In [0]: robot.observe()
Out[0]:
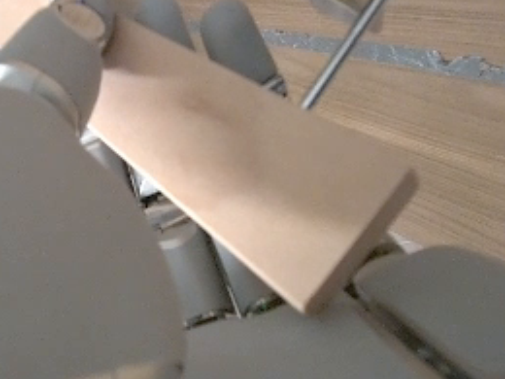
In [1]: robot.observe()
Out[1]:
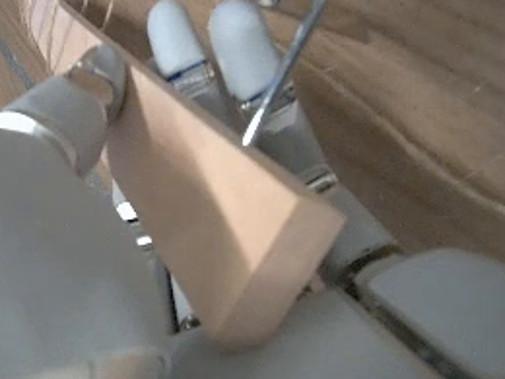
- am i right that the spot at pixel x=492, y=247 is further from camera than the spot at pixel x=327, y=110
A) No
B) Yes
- A
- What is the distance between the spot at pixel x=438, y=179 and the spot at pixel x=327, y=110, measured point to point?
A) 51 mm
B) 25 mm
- A
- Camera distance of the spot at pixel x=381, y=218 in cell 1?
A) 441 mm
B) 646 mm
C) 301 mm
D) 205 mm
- D
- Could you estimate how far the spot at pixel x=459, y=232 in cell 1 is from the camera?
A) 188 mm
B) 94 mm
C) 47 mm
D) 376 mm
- A
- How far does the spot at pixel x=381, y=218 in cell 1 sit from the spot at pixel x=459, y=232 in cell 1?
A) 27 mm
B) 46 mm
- A
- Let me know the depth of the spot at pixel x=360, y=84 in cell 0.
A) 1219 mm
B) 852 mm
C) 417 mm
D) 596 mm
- C
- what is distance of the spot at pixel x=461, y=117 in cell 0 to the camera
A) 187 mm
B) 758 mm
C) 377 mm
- C
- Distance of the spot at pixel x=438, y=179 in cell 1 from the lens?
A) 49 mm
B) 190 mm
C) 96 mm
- B
